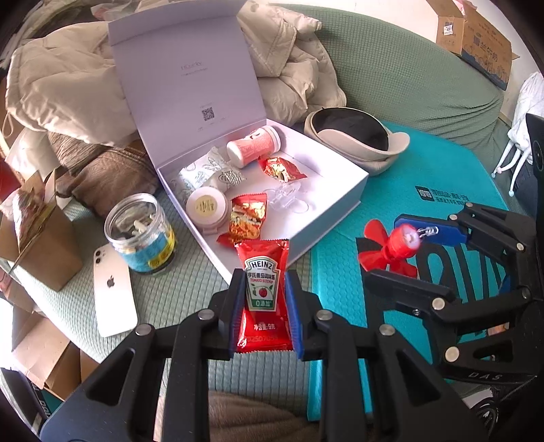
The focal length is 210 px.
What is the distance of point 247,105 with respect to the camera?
331 mm

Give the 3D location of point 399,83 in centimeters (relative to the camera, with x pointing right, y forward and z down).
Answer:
(39.6, 42.5, -39.8)

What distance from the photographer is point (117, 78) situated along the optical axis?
191 millimetres

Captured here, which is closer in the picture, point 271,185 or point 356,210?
point 356,210

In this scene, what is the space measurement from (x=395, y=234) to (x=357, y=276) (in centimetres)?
14.4

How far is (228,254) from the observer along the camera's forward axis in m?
0.253

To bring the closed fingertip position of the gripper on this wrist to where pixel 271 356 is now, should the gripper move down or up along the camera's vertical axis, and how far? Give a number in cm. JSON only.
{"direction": "down", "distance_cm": 10.8}

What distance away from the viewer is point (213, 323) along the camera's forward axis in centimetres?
7.3

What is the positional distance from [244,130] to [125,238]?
0.262 meters

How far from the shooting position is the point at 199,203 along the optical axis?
0.260m

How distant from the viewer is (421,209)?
0.967 feet

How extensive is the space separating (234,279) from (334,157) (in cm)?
25.4

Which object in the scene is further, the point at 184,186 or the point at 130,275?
the point at 184,186

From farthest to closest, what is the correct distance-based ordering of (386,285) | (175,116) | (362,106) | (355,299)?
(362,106) → (175,116) → (355,299) → (386,285)

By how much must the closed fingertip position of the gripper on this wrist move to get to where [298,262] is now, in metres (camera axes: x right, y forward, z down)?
(0.040, 0.118, 0.019)

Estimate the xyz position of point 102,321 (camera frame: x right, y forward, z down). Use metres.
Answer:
(-0.211, 0.185, 0.134)

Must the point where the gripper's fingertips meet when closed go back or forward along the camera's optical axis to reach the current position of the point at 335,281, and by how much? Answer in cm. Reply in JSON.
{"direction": "forward", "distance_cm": 9.8}

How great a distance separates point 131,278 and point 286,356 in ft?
0.717

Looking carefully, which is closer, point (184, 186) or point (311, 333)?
point (311, 333)

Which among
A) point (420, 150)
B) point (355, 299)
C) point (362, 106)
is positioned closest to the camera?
point (355, 299)

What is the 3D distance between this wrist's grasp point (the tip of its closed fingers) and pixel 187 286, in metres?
0.144

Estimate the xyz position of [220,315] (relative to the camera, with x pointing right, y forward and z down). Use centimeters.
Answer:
(-1.8, 7.7, 3.9)

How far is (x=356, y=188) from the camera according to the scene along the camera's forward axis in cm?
25.0

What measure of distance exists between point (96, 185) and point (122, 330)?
9.23 inches

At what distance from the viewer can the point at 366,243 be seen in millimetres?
260

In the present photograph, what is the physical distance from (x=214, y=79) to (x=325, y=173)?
24.1 cm

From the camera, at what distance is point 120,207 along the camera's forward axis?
216mm
